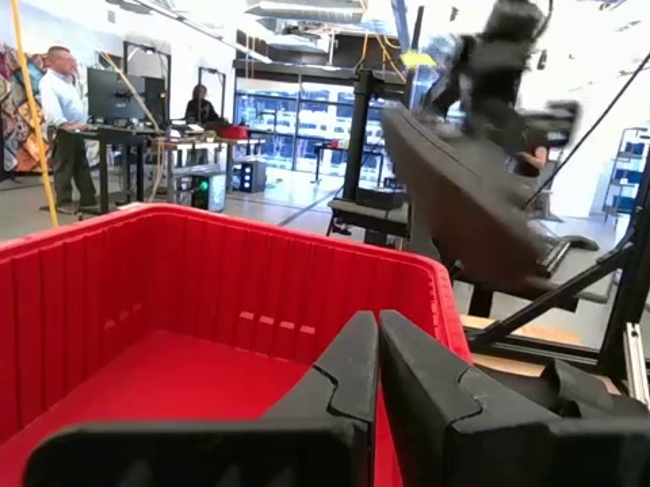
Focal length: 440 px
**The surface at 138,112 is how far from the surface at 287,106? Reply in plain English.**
The real-world distance between the surface at 287,106 and the surface at 138,112 is approximately 226.0 centimeters.

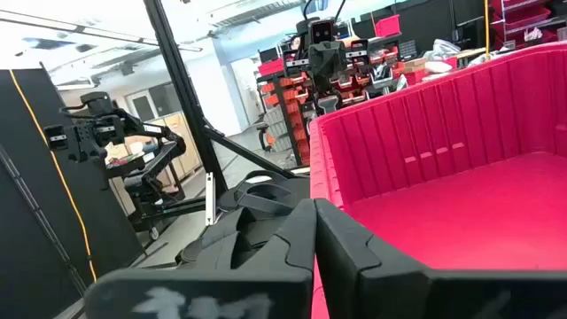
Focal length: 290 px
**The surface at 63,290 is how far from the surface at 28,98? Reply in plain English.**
The real-world distance between the surface at 28,98 and the surface at 63,290 is approximately 139.0 centimeters.

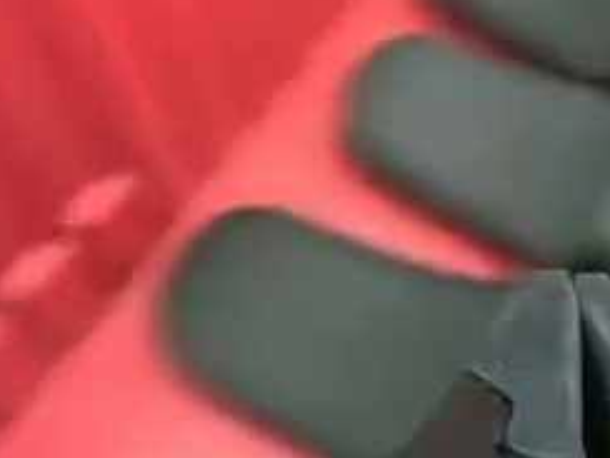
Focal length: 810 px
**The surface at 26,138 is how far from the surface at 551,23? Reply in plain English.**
The real-world distance between the surface at 551,23 and the surface at 26,138 is approximately 23.4 centimeters.

